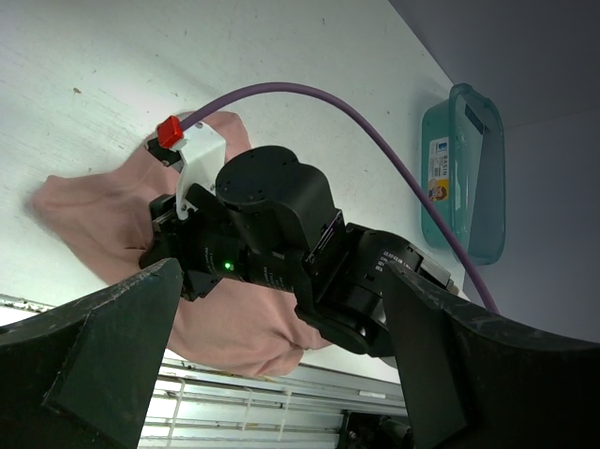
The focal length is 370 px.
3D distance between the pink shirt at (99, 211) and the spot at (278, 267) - 226 millimeters
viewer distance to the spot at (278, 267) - 263 millimeters
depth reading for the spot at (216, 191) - 230 millimeters
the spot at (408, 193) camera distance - 735 millimeters
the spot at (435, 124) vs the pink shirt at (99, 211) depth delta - 362 millimeters
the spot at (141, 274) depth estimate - 123 millimeters
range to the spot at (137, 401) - 111 millimeters
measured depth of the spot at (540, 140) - 907 millimeters
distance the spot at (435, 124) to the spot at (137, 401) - 759 millimeters
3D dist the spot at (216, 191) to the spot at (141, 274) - 114 millimeters
